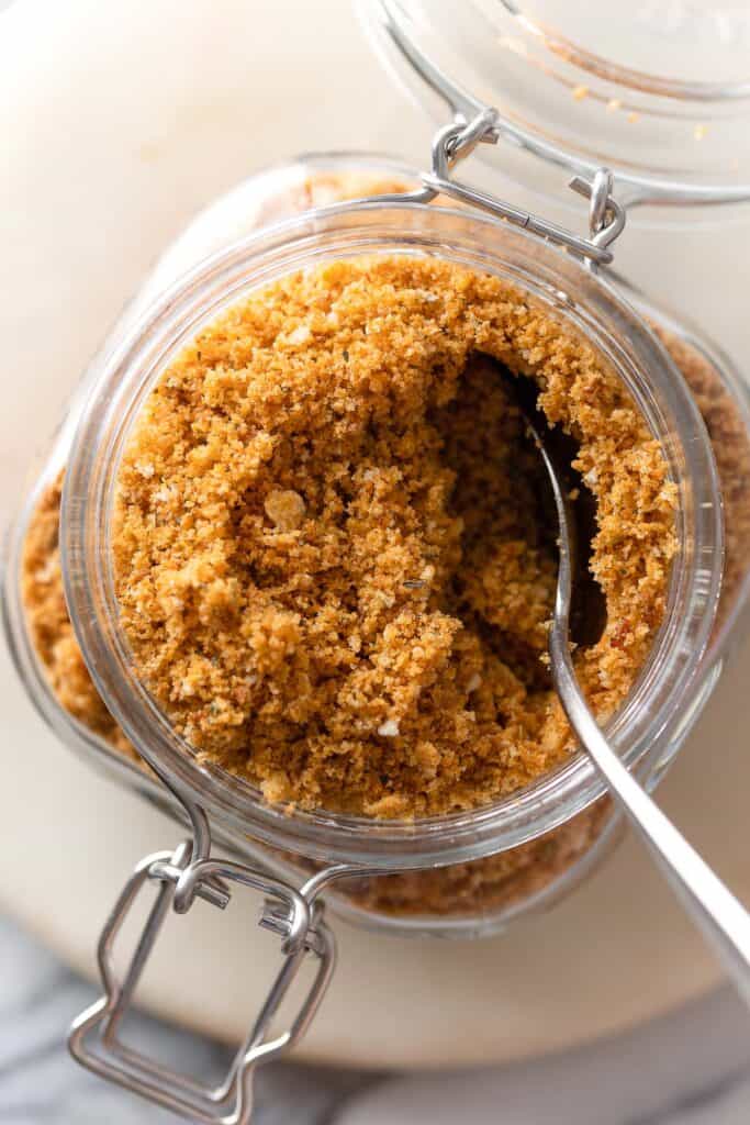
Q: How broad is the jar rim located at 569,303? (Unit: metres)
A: 0.100
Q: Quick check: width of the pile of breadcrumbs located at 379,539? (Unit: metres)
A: 0.083
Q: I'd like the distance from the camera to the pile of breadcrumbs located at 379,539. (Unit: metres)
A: 0.239
